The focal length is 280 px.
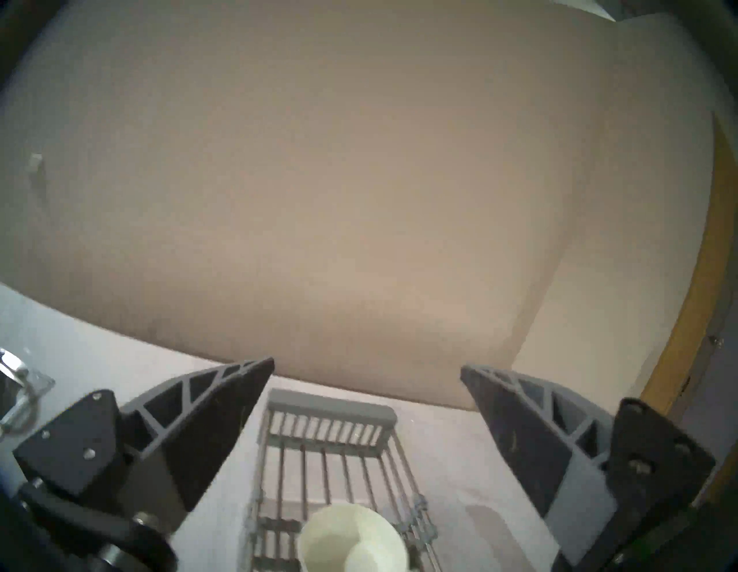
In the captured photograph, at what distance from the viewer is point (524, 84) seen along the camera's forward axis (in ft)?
3.15

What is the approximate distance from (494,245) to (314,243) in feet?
2.40

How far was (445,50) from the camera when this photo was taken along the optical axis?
0.88 m

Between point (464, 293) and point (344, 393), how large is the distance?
25.61 inches

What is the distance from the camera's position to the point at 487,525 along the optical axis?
0.53m

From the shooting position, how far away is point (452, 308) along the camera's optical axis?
118.5cm

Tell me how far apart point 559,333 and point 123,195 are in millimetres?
1787

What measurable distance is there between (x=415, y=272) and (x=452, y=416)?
0.55 meters

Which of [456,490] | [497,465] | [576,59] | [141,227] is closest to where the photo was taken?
[456,490]

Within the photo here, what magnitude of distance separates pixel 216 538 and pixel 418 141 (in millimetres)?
1179

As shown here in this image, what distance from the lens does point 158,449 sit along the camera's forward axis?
0.174 ft

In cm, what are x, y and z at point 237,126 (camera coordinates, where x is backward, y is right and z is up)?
(-85.0, -42.4, 51.7)

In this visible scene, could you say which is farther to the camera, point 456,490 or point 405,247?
point 405,247

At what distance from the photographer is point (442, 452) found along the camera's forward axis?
0.75 metres

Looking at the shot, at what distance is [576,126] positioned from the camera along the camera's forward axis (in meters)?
1.05

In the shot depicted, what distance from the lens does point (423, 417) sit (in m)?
0.89

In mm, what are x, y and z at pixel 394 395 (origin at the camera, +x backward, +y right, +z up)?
(-1262, 126, -508)

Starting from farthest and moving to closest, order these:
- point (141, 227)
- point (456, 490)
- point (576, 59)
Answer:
point (576, 59)
point (141, 227)
point (456, 490)

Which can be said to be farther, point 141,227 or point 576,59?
point 576,59

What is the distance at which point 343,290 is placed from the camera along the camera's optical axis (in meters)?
1.08

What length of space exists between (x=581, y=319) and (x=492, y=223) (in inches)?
21.48

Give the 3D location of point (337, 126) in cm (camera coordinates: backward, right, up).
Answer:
(-91.1, -9.8, 53.2)

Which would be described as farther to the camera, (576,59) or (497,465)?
(576,59)
